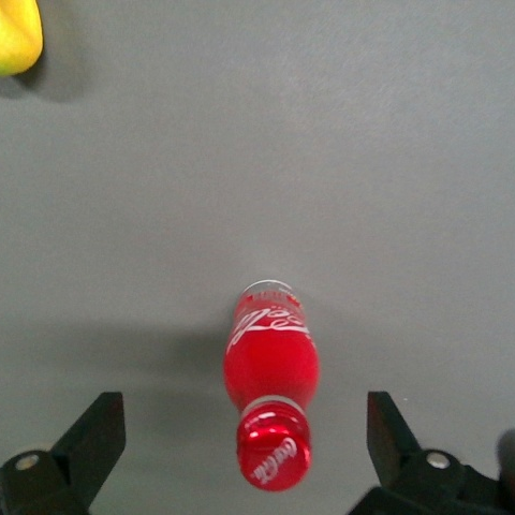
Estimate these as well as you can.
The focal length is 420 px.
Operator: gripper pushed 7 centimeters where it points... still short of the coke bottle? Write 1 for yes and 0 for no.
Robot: 0
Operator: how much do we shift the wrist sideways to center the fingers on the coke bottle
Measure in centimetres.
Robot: 1.1 centimeters right, more or less.
